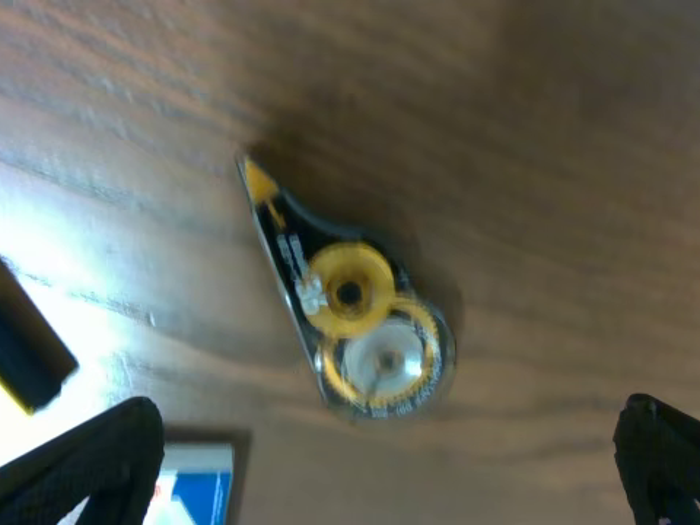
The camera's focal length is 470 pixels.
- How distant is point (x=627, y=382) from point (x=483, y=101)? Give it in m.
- roughly 0.136 m
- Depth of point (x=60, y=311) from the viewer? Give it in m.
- roughly 0.140 m
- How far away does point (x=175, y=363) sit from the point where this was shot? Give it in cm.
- roughly 15.1 cm
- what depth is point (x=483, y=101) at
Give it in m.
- roughly 0.145 m
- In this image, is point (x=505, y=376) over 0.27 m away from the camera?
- no
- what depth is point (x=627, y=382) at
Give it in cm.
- roughly 19.3 cm
